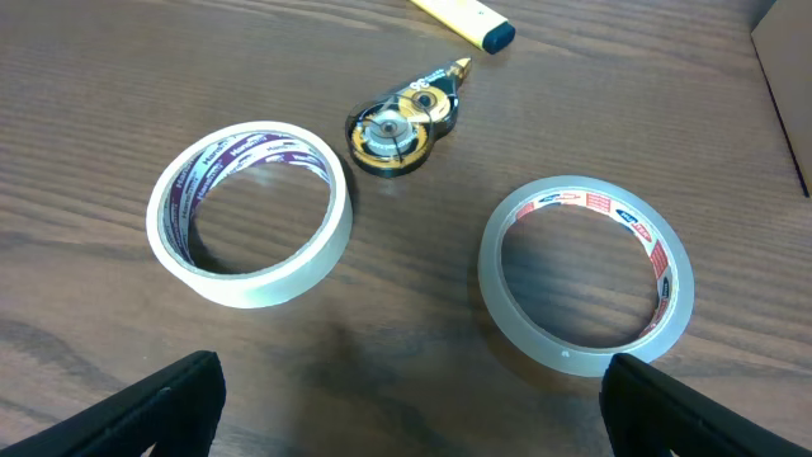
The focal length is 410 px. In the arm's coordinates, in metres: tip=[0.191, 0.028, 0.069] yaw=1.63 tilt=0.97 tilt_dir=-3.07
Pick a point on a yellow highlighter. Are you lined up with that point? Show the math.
Yellow highlighter: at (489, 31)
Where the gripper would land if lowered vertically: (406, 411)
Offset right in the image ≈ 0.049 m
Offset up in the image ≈ 0.219 m
Image right, in the arm's axes = (cos(yaw), sin(yaw)) = (cos(1.63), sin(1.63)) = (-0.059, 0.998)
Image up, in the arm's axes = (-sin(yaw), cos(yaw)) = (-0.998, -0.059)
Move = offset right × image right + offset up × image up = 0.049 × (-0.059, 0.998) + 0.219 × (-0.998, -0.059) = (-0.221, 0.036) m
Goal = tip + move = (0.191, 0.028) + (-0.221, 0.036) = (-0.030, 0.064) m
Length of the move = √((-0.221)² + 0.036²) = 0.224 m
Lined up (within 0.02 m)? 0.224 ≥ 0.02, so no
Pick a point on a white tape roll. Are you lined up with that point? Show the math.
White tape roll: at (251, 144)
Where the gripper would land if lowered vertically: (406, 411)
Offset right in the image ≈ -0.082 m
Offset up in the image ≈ 0.124 m
Image right, in the arm's axes = (cos(yaw), sin(yaw)) = (cos(1.63), sin(1.63)) = (-0.059, 0.998)
Image up, in the arm's axes = (-sin(yaw), cos(yaw)) = (-0.998, -0.059)
Move = offset right × image right + offset up × image up = -0.082 × (-0.059, 0.998) + 0.124 × (-0.998, -0.059) = (-0.119, -0.089) m
Goal = tip + move = (0.191, 0.028) + (-0.119, -0.089) = (0.072, -0.061) m
Length of the move = √((-0.119)² + (-0.089)²) = 0.149 m
Lined up (within 0.02 m)? 0.149 ≥ 0.02, so no
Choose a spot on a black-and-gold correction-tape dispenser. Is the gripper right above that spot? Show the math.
Black-and-gold correction-tape dispenser: at (396, 125)
Where the gripper would land if lowered vertically: (406, 411)
Offset right in the image ≈ -0.008 m
Offset up in the image ≈ 0.140 m
Image right, in the arm's axes = (cos(yaw), sin(yaw)) = (cos(1.63), sin(1.63)) = (-0.059, 0.998)
Image up, in the arm's axes = (-sin(yaw), cos(yaw)) = (-0.998, -0.059)
Move = offset right × image right + offset up × image up = -0.008 × (-0.059, 0.998) + 0.140 × (-0.998, -0.059) = (-0.139, -0.016) m
Goal = tip + move = (0.191, 0.028) + (-0.139, -0.016) = (0.052, 0.012) m
Length of the move = √((-0.139)² + (-0.016)²) = 0.140 m
Lined up (within 0.02 m)? 0.140 ≥ 0.02, so no
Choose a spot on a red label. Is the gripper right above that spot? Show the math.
Red label: at (657, 254)
Where the gripper would land if lowered vertically: (406, 411)
Offset right in the image ≈ 0.116 m
Offset up in the image ≈ 0.067 m
Image right, in the arm's axes = (cos(yaw), sin(yaw)) = (cos(1.63), sin(1.63)) = (-0.059, 0.998)
Image up, in the arm's axes = (-sin(yaw), cos(yaw)) = (-0.998, -0.059)
Move = offset right × image right + offset up × image up = 0.116 × (-0.059, 0.998) + 0.067 × (-0.998, -0.059) = (-0.074, 0.112) m
Goal = tip + move = (0.191, 0.028) + (-0.074, 0.112) = (0.117, 0.140) m
Length of the move = √((-0.074)² + 0.112²) = 0.134 m
Lined up (within 0.02 m)? 0.134 ≥ 0.02, so no
